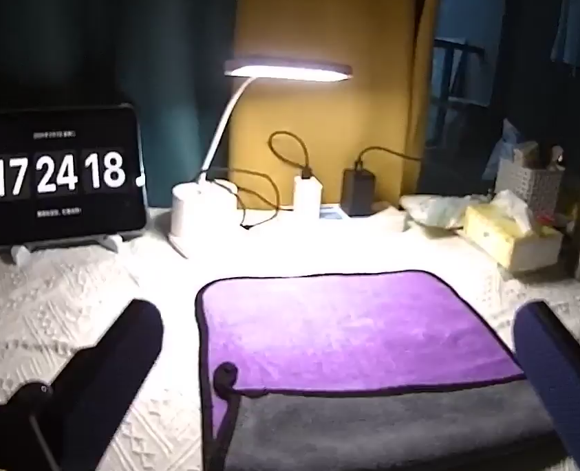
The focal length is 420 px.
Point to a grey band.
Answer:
(393, 436)

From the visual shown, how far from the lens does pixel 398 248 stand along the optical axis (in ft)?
2.004

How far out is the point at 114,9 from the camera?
0.496m

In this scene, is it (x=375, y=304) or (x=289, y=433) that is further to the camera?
(x=375, y=304)

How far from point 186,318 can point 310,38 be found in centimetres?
40.5

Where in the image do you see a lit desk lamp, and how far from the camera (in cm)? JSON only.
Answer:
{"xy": [290, 70], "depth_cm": 41.0}

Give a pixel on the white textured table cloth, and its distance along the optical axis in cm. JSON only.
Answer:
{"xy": [62, 313], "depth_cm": 39.6}

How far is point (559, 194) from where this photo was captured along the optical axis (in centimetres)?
69.4

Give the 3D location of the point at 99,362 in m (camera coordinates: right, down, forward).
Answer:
(-0.044, 0.030, 0.087)

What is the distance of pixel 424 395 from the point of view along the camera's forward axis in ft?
1.084

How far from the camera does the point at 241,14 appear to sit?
0.530 metres

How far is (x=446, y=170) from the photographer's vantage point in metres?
0.734

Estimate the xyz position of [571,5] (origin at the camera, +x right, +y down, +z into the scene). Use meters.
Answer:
(1.016, -0.818, 1.111)

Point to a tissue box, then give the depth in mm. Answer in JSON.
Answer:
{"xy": [513, 234], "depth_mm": 491}

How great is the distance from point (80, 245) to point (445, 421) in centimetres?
48.5

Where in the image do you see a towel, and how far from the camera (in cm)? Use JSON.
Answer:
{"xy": [358, 333], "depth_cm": 41.8}

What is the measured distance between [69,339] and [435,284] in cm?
42.6

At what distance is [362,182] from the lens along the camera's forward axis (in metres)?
0.618

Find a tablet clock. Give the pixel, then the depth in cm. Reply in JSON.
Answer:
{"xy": [59, 175], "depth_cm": 50.5}

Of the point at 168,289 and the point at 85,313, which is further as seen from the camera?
the point at 168,289

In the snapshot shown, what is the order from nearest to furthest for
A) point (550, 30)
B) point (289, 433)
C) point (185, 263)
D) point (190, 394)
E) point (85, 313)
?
point (289, 433)
point (190, 394)
point (85, 313)
point (185, 263)
point (550, 30)

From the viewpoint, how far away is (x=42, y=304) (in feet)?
1.309

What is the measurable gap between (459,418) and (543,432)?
0.073 m
